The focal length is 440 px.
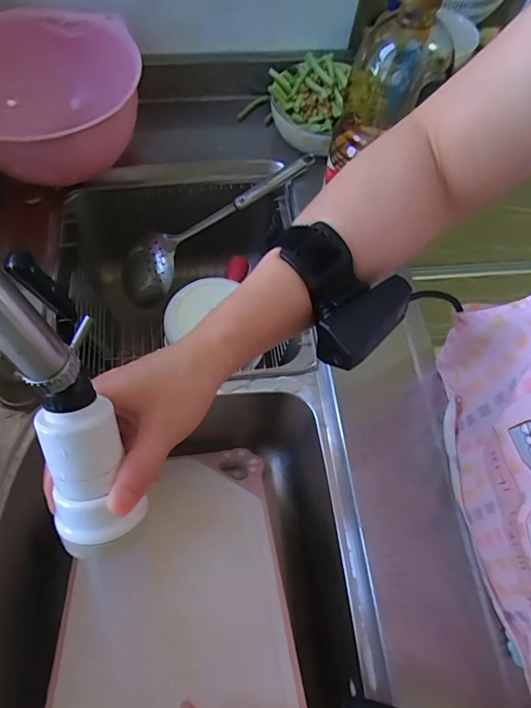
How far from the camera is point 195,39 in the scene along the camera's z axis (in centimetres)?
66.5

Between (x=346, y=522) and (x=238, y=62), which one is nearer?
(x=346, y=522)

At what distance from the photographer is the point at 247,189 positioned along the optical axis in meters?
0.66

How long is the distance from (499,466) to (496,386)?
0.07 m

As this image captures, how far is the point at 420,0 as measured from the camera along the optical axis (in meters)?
0.42

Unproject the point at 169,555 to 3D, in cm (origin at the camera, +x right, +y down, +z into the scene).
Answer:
(-11.4, 24.0, 47.8)

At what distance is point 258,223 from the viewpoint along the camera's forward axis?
0.70 meters

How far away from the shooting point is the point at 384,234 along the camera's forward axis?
309 mm

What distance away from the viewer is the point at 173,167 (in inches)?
25.76

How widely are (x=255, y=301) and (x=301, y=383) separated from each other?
0.863ft

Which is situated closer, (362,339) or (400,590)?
(362,339)

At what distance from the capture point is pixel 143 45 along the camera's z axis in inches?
25.25

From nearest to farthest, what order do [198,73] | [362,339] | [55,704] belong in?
[362,339], [55,704], [198,73]

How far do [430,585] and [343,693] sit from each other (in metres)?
0.19

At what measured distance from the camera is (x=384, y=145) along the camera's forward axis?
12.20 inches

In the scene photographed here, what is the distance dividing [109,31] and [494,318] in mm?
592

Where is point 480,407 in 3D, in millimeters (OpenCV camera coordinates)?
(183, 50, 389)

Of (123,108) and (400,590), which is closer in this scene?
(400,590)

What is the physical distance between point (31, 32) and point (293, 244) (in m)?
0.55

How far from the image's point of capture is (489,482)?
344mm

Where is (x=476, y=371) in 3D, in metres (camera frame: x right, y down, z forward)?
(0.175, 0.019, 0.384)

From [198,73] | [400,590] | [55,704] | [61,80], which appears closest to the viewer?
[55,704]

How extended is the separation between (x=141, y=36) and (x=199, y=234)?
254mm
